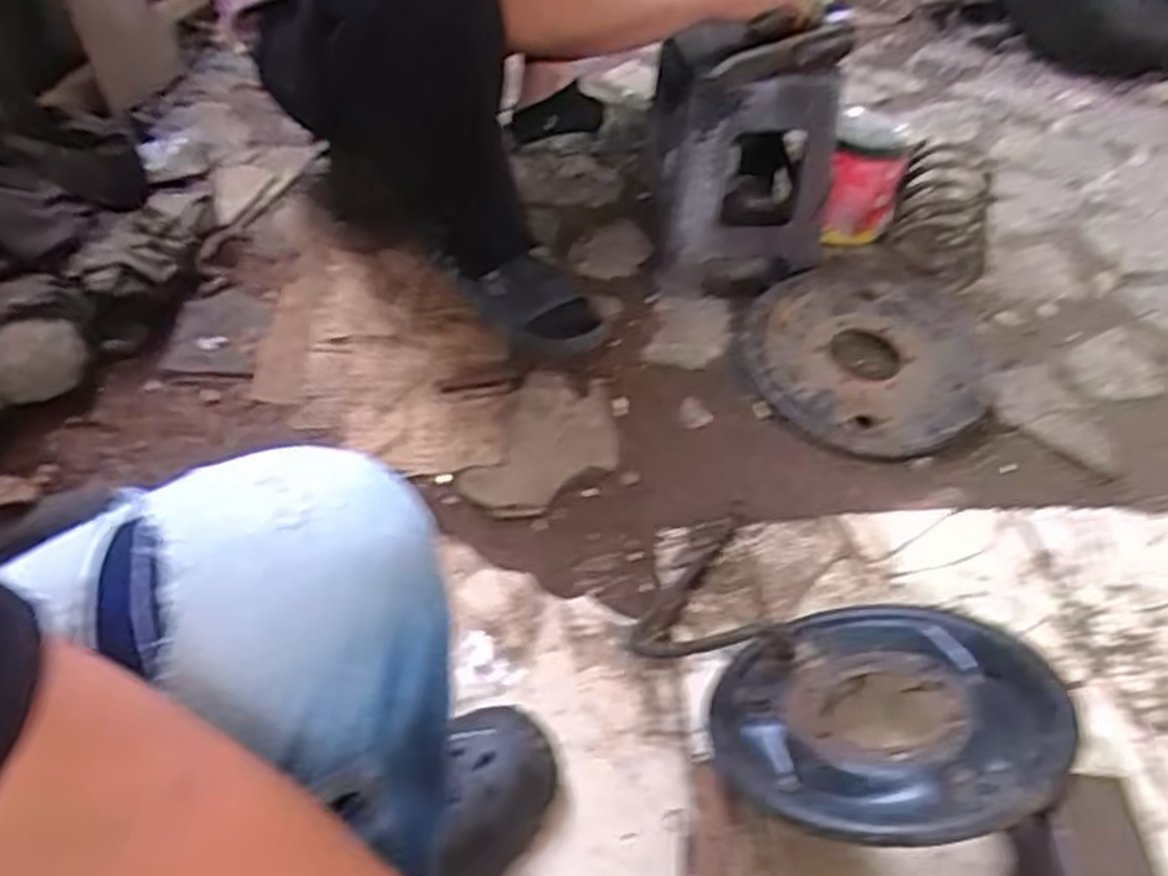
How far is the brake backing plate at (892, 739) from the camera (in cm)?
68.8
